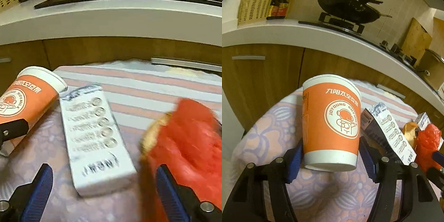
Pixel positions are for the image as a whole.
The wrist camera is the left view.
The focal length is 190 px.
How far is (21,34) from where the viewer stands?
13.86 inches

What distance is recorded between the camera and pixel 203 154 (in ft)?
0.367

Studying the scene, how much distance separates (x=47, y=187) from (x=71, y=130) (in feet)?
0.307

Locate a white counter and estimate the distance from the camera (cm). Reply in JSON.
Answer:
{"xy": [138, 15], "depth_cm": 27.1}

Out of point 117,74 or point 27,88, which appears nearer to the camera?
point 27,88

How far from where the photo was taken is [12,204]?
0.072 meters

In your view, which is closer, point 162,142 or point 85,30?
point 162,142

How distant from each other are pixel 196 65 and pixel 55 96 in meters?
0.234

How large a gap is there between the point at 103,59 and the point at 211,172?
0.982 ft

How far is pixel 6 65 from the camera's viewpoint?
0.440 m

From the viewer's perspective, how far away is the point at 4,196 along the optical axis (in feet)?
0.583

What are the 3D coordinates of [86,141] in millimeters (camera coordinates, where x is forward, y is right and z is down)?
(179, -23, 29)

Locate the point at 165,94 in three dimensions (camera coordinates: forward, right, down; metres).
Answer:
(0.266, 0.077, -0.024)

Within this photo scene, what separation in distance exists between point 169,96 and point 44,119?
0.579ft

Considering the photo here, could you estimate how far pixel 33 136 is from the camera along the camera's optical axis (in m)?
0.237

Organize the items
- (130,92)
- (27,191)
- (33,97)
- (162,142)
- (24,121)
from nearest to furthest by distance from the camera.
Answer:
(27,191), (162,142), (24,121), (33,97), (130,92)

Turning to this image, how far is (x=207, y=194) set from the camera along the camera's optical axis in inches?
3.86

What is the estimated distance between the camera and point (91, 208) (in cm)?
16.7
